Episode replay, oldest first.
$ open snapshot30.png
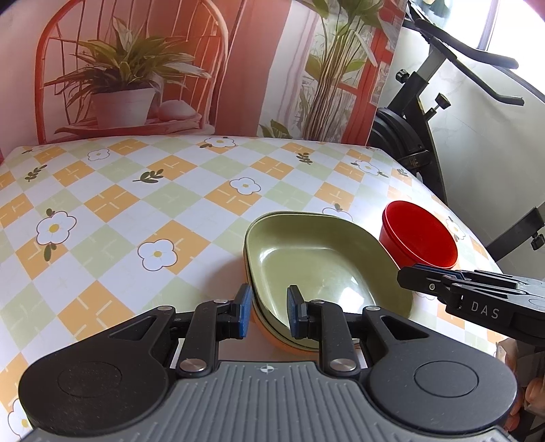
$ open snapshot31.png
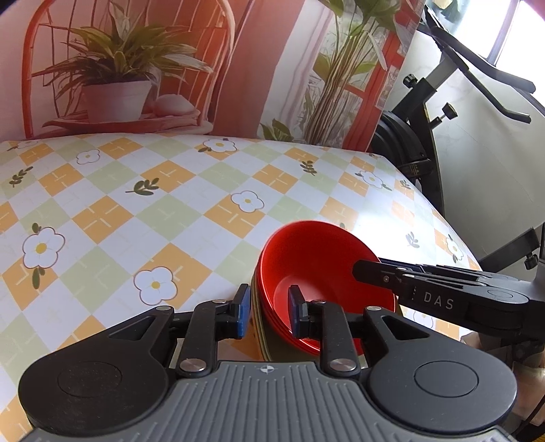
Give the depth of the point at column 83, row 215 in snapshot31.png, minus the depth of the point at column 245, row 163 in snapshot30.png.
-17.0 cm
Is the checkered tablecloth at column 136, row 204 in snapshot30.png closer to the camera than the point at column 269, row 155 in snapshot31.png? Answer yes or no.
Yes
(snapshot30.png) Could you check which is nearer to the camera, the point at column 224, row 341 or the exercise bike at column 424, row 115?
The point at column 224, row 341
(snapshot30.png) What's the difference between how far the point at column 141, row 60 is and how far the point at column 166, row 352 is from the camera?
30.6 cm
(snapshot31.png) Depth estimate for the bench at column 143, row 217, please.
26.9 cm
